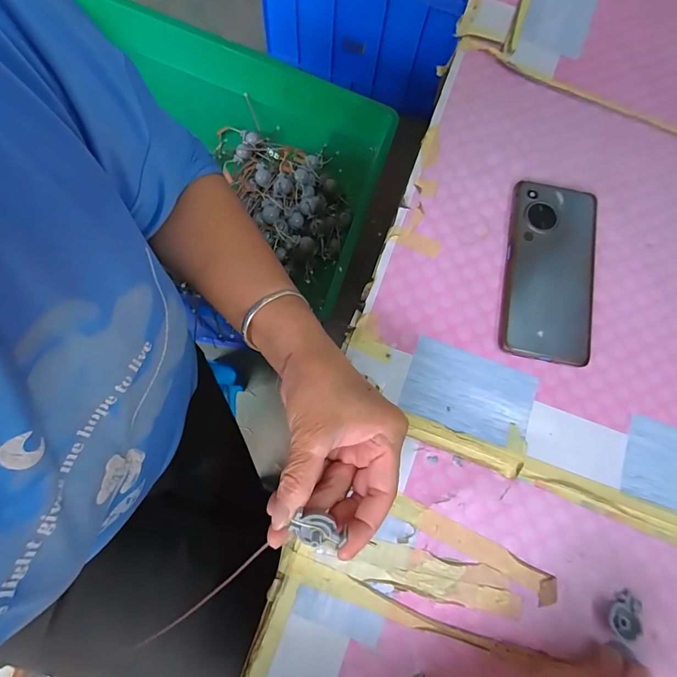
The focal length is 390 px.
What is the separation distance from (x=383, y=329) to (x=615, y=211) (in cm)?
25.5

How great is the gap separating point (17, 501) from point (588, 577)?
384 mm

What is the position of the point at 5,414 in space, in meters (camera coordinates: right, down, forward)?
(-0.161, 0.037, 0.188)

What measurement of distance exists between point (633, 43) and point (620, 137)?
12.5 centimetres

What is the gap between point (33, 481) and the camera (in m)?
0.211

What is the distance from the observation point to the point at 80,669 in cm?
36.2

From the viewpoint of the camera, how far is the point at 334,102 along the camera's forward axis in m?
0.622

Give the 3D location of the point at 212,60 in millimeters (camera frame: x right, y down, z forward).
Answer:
(-200, -442, 620)

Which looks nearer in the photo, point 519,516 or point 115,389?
point 115,389

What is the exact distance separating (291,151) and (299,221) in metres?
0.120

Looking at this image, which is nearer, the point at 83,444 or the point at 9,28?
the point at 9,28

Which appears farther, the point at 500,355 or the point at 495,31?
the point at 495,31

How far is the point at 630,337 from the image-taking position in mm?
347

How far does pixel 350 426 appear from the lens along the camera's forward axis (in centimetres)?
25.8

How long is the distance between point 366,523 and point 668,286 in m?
0.348

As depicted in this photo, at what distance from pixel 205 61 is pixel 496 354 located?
643 mm

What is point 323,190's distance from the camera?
0.626m

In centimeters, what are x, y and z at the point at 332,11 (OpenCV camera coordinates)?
(-1.6, -88.0, 104.9)

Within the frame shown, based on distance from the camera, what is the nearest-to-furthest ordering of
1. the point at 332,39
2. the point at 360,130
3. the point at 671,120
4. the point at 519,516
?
the point at 519,516 → the point at 671,120 → the point at 360,130 → the point at 332,39

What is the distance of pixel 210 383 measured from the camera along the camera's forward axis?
0.520 metres

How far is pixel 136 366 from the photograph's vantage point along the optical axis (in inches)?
10.15

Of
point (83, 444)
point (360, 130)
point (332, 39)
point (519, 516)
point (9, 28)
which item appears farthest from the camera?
point (332, 39)

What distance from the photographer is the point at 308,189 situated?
1.953ft
